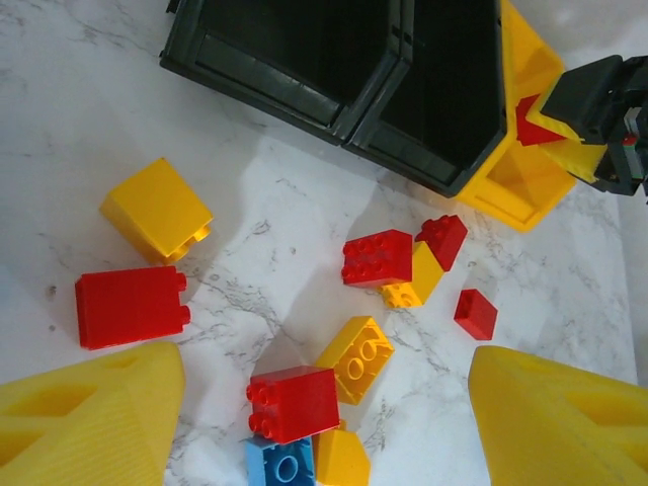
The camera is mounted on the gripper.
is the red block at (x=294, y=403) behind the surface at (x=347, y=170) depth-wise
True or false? false
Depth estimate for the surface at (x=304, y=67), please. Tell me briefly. That's 291mm.
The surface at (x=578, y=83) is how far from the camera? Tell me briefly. About 286mm from the camera.
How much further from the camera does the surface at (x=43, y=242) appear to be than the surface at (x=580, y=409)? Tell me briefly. My estimate is 112mm.
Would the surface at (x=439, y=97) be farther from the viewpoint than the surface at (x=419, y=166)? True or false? true
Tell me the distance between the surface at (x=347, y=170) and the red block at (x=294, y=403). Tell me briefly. ~174mm
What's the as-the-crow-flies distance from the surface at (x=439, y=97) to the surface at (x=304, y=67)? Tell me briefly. Approximately 139mm.
